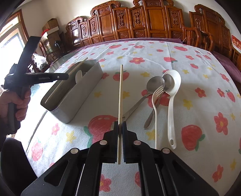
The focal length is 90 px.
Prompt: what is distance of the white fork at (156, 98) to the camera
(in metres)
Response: Close to 0.185 m.

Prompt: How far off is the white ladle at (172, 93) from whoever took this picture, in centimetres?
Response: The white ladle at (172, 93) sits about 17.8 cm away.

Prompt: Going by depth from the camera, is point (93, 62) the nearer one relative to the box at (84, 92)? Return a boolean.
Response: false

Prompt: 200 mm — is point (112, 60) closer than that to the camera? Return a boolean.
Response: false

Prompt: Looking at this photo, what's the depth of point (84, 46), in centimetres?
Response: It's 134.4 cm away.

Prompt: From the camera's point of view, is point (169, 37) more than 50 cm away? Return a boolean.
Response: true

